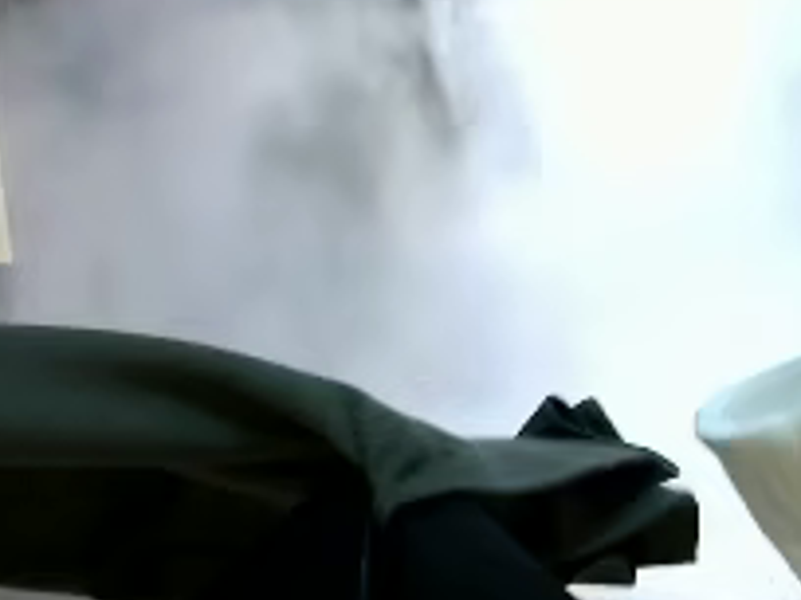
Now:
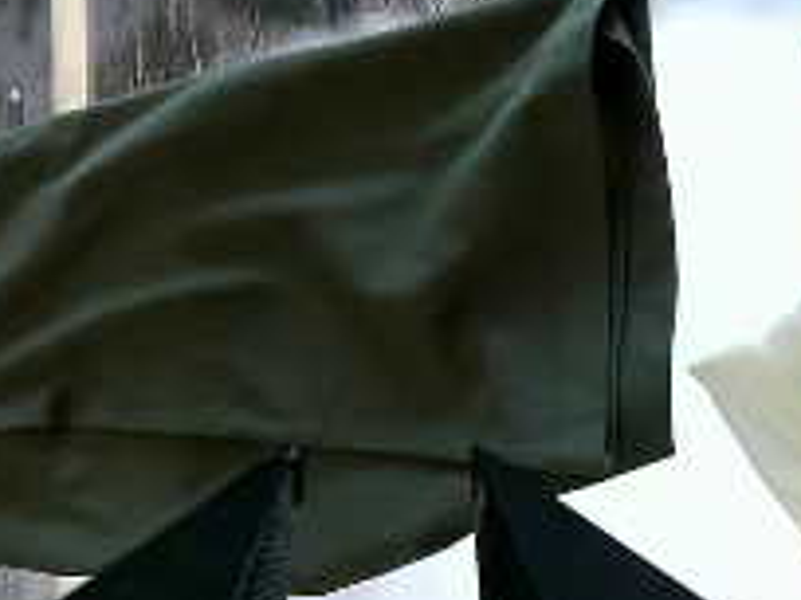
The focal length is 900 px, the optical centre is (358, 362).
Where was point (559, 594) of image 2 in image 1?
on the gripper
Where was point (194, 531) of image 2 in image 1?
on the gripper
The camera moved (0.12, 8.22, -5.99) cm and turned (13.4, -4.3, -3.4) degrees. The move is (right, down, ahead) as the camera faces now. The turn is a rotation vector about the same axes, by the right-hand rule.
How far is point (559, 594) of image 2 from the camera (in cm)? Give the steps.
In image 1: it moves with the camera, so can't triangulate
Depth by eye ≈ 11.2 cm
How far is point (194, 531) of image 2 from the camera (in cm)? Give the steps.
In image 1: it moves with the camera, so can't triangulate
Depth by eye ≈ 12.5 cm
